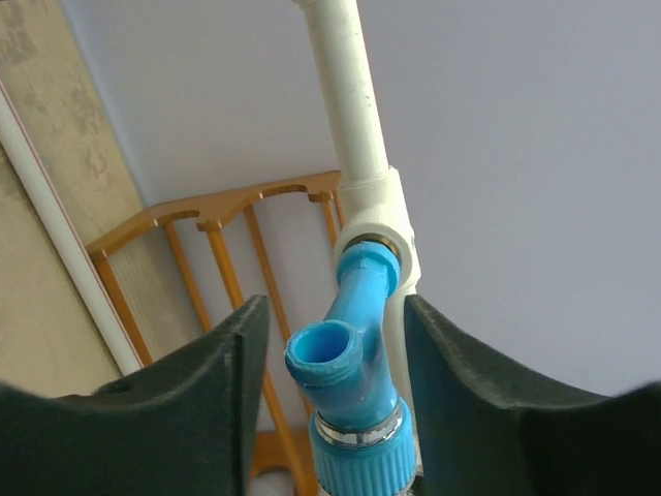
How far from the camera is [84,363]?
1.675ft

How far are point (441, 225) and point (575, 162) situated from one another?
0.639 ft

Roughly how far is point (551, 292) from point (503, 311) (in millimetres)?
75

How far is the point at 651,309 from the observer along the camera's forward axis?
659 mm

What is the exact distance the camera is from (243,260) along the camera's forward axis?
27.14 inches

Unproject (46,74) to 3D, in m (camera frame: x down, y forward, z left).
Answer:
(-0.206, 0.540, 0.338)

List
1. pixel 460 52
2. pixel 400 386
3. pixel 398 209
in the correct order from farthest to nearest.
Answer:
pixel 460 52
pixel 400 386
pixel 398 209

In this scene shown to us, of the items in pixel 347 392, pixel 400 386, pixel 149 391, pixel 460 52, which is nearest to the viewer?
pixel 149 391

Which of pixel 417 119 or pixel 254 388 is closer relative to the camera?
pixel 254 388

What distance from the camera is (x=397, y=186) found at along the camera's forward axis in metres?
0.225

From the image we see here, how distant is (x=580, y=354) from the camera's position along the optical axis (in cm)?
70.9

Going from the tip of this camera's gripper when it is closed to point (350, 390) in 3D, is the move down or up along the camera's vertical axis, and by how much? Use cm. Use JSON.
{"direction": "down", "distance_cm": 2.0}

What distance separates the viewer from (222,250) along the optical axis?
0.549m

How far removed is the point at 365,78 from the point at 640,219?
1.891 ft

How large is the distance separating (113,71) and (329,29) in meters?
0.543

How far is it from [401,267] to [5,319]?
416 mm

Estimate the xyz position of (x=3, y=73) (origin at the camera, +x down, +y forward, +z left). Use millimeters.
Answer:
(-184, 481, 347)

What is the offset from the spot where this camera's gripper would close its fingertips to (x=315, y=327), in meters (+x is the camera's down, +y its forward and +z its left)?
(0.003, -0.030, 0.006)

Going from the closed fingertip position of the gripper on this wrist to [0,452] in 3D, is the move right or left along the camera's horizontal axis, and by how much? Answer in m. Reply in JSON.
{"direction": "left", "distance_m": 0.028}

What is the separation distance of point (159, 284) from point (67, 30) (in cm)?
35.7

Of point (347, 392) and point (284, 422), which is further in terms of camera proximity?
point (284, 422)

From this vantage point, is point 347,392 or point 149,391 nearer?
point 149,391

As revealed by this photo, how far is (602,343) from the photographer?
69.5cm

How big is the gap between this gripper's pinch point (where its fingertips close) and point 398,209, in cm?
8.7

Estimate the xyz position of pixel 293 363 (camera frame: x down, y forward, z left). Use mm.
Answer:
(28, 110, 9)

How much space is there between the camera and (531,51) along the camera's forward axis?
54.6cm

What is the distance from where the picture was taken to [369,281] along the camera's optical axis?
0.169m
